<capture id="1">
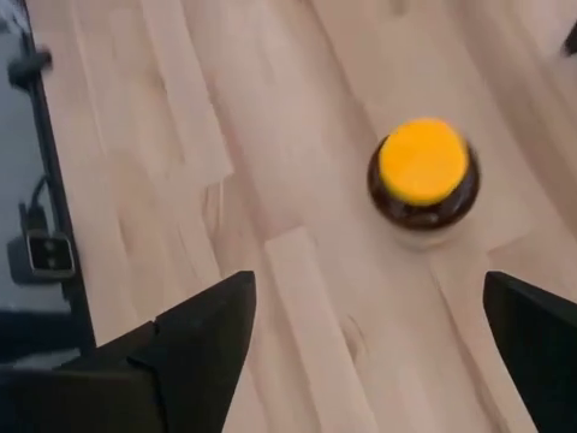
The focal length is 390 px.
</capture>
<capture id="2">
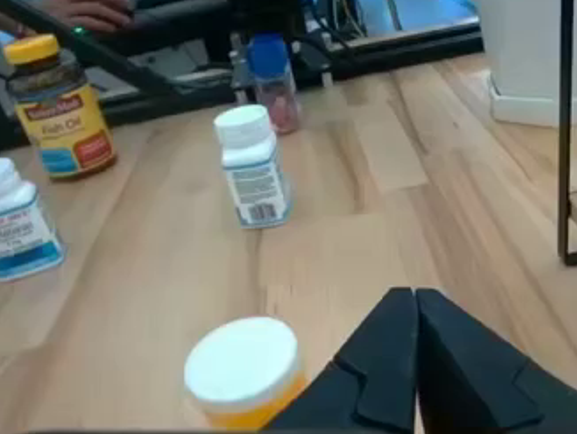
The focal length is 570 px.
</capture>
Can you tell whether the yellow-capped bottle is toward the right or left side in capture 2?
left

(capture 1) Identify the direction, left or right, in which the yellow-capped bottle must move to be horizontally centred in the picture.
left

